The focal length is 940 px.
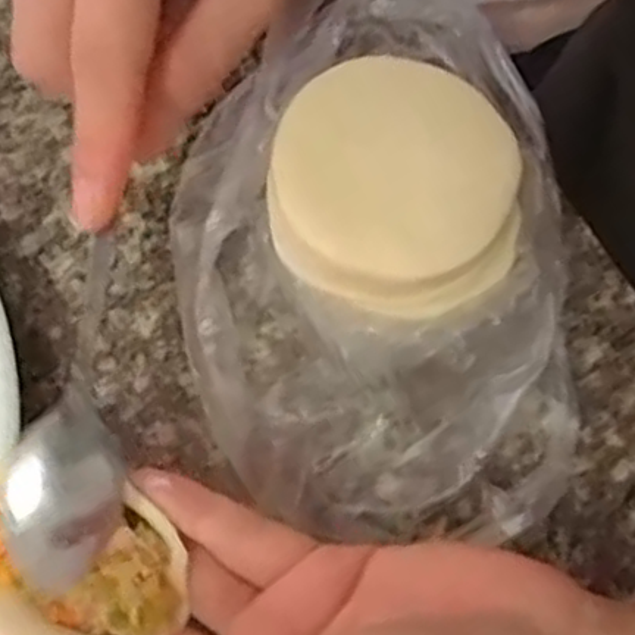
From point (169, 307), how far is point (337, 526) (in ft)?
0.292

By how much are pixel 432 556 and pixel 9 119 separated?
0.699ft

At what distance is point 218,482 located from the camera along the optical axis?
284mm

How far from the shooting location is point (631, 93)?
0.326m

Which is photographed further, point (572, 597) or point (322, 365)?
point (322, 365)

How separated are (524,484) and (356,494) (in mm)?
49

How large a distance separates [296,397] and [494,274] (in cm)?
7.2

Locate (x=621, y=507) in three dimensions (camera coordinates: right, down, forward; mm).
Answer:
(90, 56, 278)

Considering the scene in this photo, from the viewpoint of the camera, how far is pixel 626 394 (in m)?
0.289

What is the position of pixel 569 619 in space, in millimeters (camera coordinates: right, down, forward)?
(55, 65, 203)

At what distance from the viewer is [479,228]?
0.840 feet

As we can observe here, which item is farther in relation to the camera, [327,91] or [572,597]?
[327,91]

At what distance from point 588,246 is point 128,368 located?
0.153 metres

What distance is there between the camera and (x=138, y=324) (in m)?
0.304

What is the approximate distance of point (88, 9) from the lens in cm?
23.0

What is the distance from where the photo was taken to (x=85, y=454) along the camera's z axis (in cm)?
23.9

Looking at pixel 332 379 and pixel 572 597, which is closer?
pixel 572 597

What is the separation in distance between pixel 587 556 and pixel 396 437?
65mm

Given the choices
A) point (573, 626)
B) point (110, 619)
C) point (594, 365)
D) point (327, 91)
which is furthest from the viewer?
point (594, 365)

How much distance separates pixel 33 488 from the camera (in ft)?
0.777

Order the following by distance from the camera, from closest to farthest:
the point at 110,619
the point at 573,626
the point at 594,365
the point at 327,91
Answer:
the point at 573,626, the point at 110,619, the point at 327,91, the point at 594,365

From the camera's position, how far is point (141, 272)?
31.0 cm

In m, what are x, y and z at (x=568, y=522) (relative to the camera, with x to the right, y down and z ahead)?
(0.074, 0.060, 0.276)
